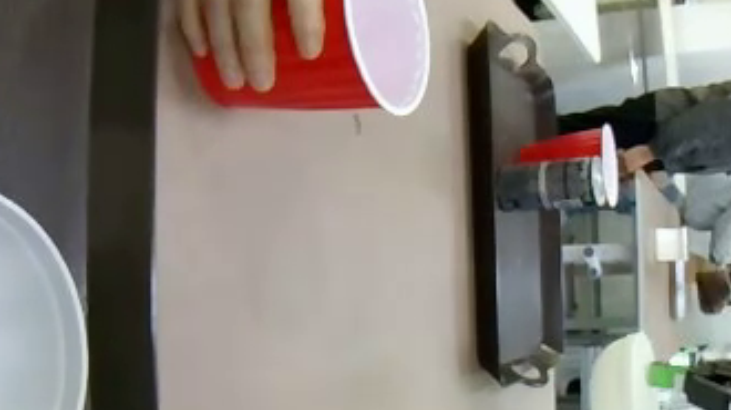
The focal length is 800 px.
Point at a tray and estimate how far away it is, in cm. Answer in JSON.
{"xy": [495, 65], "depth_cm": 86.4}
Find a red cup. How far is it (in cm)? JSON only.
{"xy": [393, 32], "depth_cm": 42.7}
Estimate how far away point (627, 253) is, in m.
2.373
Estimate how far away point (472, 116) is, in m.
0.816
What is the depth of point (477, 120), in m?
0.819
